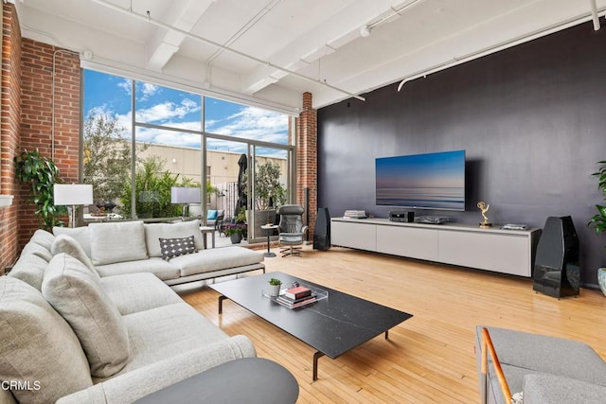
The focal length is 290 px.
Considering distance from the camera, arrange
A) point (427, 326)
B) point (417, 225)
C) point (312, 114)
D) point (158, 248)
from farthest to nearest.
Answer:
point (312, 114) → point (417, 225) → point (158, 248) → point (427, 326)

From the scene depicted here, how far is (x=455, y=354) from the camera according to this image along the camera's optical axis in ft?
7.11

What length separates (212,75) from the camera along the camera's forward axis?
570cm

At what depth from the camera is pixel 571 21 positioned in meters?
3.58

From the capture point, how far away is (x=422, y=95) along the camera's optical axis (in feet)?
17.2

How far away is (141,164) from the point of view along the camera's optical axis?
500 centimetres

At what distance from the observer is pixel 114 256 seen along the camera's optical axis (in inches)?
131

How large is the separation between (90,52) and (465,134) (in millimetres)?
5970

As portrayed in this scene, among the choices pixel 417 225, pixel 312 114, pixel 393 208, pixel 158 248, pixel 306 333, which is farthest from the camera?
pixel 312 114

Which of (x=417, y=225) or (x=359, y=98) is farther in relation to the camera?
(x=359, y=98)

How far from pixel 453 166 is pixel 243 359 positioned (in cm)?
458

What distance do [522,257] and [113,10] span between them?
642cm

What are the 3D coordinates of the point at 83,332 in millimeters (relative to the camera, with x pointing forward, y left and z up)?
(1197, 911, -543)

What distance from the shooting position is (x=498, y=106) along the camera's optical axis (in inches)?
173

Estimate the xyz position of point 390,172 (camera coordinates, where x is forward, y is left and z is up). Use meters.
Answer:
(5.53, -1.68, 0.56)

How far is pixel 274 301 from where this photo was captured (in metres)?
2.52

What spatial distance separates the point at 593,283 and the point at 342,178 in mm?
4451

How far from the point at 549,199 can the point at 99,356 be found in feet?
16.7

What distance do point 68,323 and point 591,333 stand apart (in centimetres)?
373

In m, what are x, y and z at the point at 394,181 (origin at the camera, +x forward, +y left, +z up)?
(5.48, -1.74, 0.40)

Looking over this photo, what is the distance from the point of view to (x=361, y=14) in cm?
369

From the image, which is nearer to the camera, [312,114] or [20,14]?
[20,14]

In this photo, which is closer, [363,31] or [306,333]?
[306,333]
